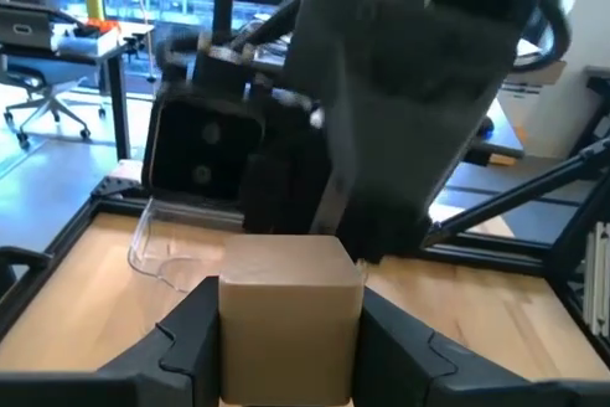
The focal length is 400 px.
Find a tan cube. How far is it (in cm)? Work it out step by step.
Pixel: (289, 315)
Opposite edges: (221, 320), (357, 320)
Span in the image = 357 − 221 = 136 px
Physical span ≈ 2.8 cm
Distance from the camera = focal length × physical span ÷ span in the image = 400 × 2.8 ÷ 136 = 8.2 cm
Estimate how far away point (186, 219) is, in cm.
64.9
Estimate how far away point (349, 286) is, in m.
0.08
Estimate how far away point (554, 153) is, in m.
3.03
